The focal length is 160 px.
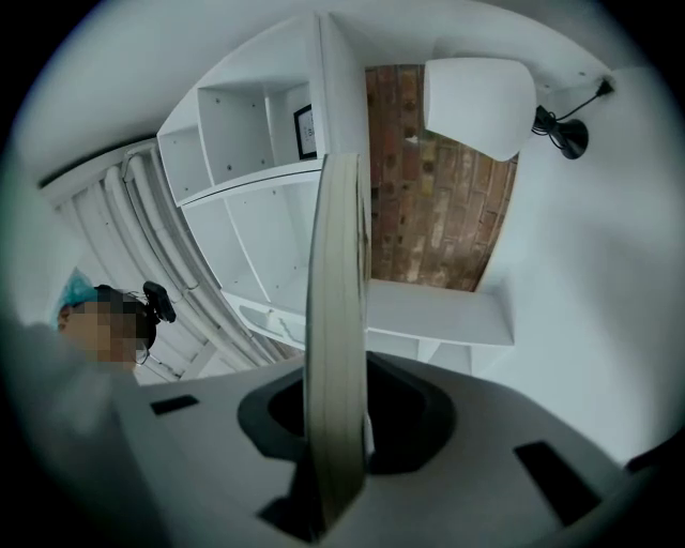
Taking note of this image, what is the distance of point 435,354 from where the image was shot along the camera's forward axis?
59.3 cm

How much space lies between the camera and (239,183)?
0.284 m

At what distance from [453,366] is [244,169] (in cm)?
100.6

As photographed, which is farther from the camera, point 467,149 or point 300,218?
point 300,218

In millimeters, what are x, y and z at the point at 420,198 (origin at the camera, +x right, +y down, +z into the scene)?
(241, -238, 475)

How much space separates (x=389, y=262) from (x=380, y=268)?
0.047 meters

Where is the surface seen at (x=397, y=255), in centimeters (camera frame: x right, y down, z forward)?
(20.3, -6.4, 62.1)

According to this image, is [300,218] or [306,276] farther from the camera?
[306,276]

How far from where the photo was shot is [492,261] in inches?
17.12

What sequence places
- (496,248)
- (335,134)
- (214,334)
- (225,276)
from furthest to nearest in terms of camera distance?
(214,334)
(225,276)
(496,248)
(335,134)

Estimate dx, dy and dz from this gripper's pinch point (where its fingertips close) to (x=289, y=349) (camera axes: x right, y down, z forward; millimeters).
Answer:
(-694, 911, 1707)

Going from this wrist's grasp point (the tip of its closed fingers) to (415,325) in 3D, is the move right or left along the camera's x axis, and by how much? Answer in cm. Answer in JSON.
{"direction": "right", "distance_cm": 21.0}

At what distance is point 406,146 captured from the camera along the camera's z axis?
1.297 feet

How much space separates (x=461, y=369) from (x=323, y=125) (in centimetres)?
86.2

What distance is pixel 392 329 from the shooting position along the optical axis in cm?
44.0

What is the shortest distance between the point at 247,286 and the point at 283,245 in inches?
10.48

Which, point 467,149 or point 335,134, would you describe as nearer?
point 335,134

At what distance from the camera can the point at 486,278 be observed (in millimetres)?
474

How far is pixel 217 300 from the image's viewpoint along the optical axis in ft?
3.912

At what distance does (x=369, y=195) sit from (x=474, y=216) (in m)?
0.361

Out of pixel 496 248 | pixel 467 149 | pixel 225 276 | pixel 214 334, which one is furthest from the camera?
pixel 214 334

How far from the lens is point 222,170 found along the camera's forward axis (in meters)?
0.301

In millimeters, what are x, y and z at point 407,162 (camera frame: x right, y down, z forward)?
(186, -335, 422)

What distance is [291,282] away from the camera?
2.131 ft

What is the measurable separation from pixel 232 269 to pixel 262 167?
50.2 cm

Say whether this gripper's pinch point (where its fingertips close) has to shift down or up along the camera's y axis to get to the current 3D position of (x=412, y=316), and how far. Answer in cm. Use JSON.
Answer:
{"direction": "down", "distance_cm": 8.6}

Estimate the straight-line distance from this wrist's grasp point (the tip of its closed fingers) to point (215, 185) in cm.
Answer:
44.6
